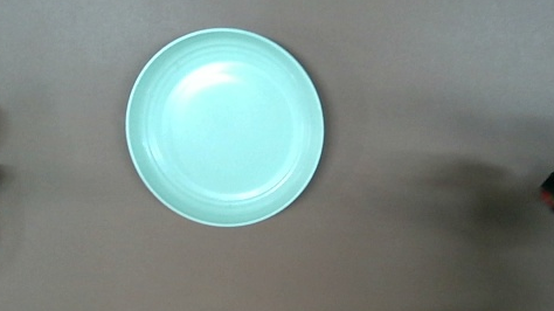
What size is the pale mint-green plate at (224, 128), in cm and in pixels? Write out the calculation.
Actual size ≈ 19.7 cm
Edge pixels: (224, 29), (224, 226)
Apparent size = 226 - 29 = 197 px
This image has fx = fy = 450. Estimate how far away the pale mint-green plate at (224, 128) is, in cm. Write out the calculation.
Distance = focal length × actual size / apparent size = 450 × 19.7 / 197 = 45.0 cm
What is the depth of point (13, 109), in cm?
47.9
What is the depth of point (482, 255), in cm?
50.9
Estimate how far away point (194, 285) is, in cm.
53.2
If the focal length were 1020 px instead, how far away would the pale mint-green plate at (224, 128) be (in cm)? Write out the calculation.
Distance = focal length × actual size / apparent size = 1020 × 19.7 / 197 = 102.0 cm
